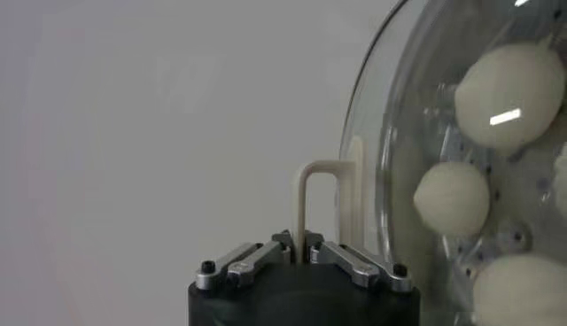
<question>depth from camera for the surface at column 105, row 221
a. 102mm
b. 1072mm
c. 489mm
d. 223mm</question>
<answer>c</answer>
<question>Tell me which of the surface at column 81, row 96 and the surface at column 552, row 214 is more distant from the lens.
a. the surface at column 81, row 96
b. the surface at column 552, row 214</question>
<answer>a</answer>
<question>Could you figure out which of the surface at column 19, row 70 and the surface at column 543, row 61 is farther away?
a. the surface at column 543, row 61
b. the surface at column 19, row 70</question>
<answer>b</answer>
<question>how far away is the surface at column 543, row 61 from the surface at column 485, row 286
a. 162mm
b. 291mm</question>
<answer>a</answer>
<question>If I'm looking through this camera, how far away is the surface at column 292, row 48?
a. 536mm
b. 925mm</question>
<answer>a</answer>
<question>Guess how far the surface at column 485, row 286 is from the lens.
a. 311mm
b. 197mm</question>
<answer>b</answer>
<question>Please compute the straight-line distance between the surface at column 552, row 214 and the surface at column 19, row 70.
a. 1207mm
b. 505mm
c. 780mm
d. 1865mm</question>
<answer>c</answer>
